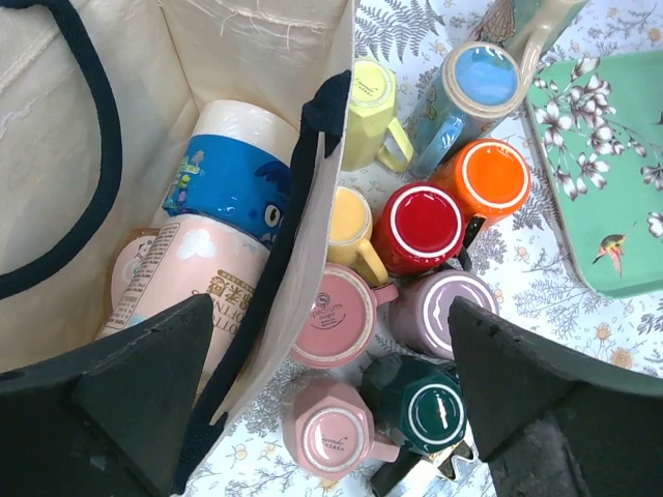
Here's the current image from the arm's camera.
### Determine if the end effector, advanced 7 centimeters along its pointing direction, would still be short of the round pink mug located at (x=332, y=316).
Yes

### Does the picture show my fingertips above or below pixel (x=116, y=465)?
Above

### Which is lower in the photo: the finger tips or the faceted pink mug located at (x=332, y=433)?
The faceted pink mug located at (x=332, y=433)

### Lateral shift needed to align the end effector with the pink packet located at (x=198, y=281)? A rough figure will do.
4 inches to the left

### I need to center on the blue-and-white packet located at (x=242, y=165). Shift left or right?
Left

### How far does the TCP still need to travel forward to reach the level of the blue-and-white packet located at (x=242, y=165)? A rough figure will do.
8 inches

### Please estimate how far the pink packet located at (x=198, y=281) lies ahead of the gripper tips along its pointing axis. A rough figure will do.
4 inches

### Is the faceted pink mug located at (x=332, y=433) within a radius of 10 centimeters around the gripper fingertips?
No

